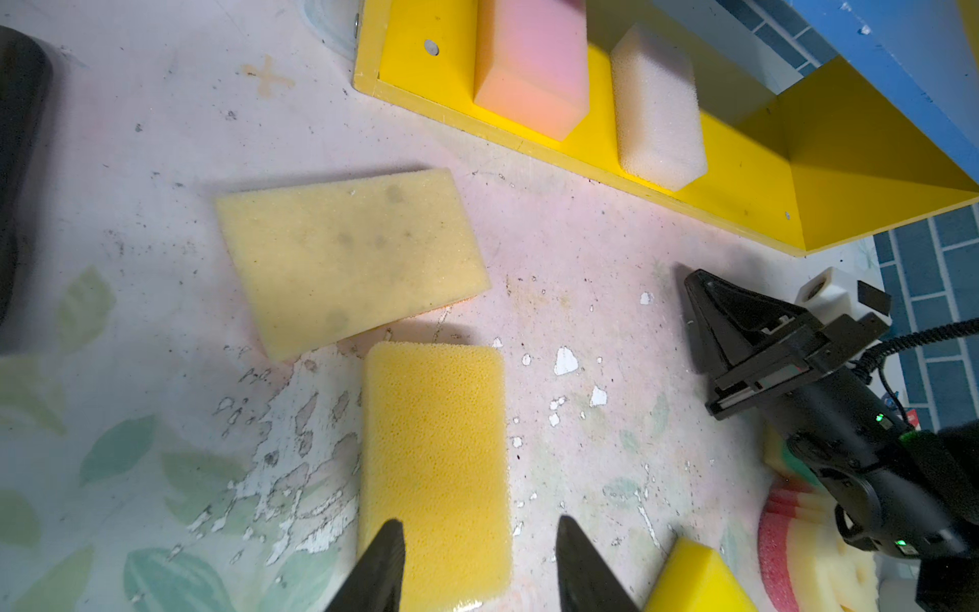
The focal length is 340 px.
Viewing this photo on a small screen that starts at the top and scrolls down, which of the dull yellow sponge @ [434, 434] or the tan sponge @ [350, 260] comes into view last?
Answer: the dull yellow sponge
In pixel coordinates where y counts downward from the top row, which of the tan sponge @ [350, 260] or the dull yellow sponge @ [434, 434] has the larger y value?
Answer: the dull yellow sponge
